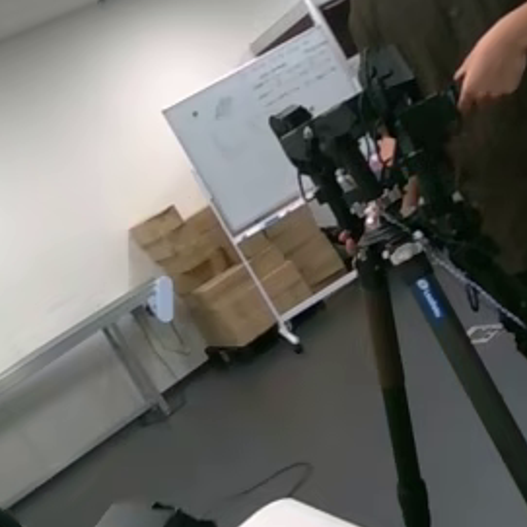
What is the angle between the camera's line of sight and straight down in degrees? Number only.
84
